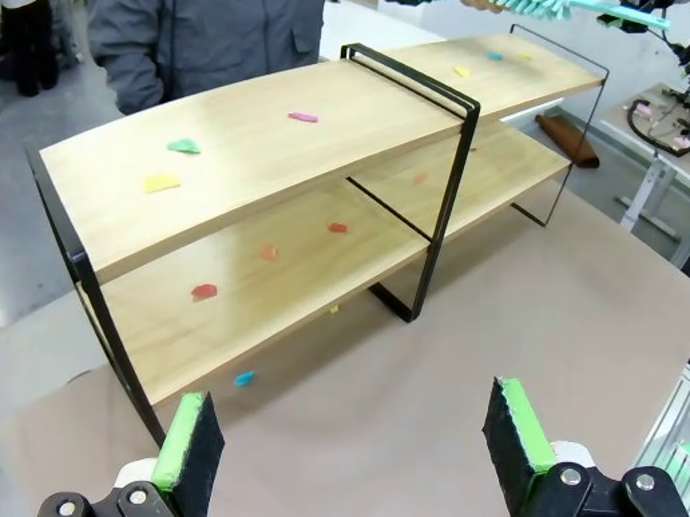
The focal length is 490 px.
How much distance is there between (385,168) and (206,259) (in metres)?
0.320

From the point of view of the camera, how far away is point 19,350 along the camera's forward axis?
1.483m

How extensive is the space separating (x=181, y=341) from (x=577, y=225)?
2.749 feet

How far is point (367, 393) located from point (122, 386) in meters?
0.336

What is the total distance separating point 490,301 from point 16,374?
5.173 ft

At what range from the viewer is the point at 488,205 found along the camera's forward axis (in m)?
0.703

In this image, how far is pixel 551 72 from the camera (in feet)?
2.197

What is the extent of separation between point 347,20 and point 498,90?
4.810 ft

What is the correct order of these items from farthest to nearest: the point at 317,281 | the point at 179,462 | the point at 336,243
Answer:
1. the point at 336,243
2. the point at 317,281
3. the point at 179,462

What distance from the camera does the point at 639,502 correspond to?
0.078 m

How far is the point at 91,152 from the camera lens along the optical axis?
0.400 m

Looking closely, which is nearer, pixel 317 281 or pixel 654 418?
pixel 317 281

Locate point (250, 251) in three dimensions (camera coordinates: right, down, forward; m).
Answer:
(-0.114, -0.008, 0.579)

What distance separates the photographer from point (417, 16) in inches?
76.11

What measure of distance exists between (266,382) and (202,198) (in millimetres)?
344

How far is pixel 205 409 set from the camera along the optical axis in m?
0.129

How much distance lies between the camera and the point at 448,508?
0.525 meters

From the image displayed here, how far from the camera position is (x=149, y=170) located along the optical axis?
1.266 feet

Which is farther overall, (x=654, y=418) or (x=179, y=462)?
(x=654, y=418)

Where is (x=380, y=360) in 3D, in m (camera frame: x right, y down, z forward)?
(0.050, 0.144, 0.677)

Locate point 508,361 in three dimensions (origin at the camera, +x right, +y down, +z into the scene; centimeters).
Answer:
(24.7, 15.4, 69.2)

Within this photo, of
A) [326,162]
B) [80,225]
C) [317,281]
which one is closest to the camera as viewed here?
[80,225]

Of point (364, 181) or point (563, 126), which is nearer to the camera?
point (364, 181)
